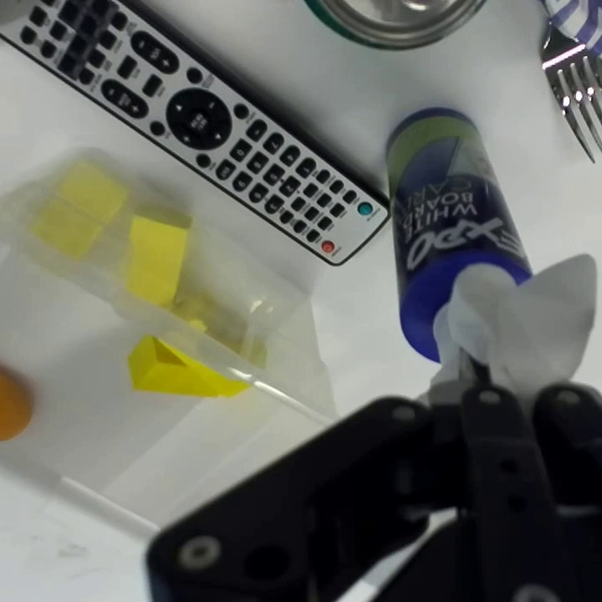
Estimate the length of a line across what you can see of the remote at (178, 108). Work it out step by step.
Real span ≈ 4.8 cm
Opposite edges: (155, 143), (212, 60)
Apparent span = sqrt((212 - 155)^2 + (143 - 60)^2) = 101 px
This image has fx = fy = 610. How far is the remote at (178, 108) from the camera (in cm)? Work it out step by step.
Distance = focal length * real span / apparent span = 610 * 4.8 / 101 = 29.0 cm
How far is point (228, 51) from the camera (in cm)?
28.6
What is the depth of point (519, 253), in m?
0.21
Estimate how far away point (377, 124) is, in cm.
31.0
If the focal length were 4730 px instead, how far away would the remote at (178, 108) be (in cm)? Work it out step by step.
Distance = focal length * real span / apparent span = 4730 * 4.8 / 101 = 224.8 cm
